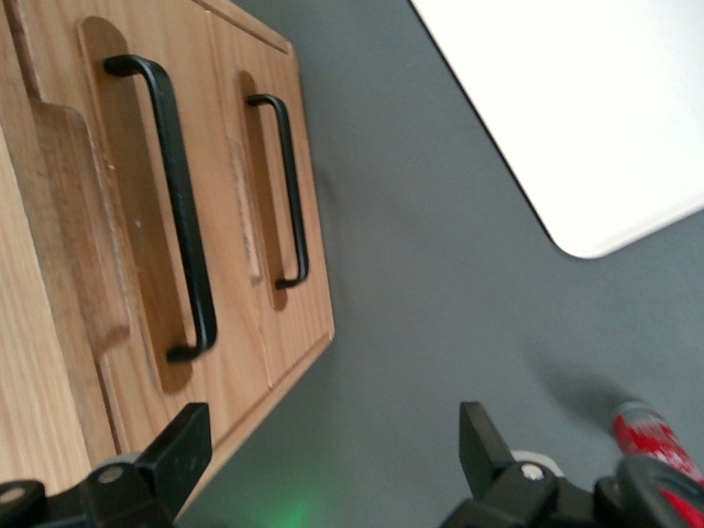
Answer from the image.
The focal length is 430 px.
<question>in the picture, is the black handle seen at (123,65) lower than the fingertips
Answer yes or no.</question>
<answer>no</answer>
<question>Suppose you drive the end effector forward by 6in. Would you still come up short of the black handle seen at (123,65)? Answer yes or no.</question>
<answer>no</answer>
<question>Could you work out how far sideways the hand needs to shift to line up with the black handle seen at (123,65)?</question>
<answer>left 11.2cm</answer>
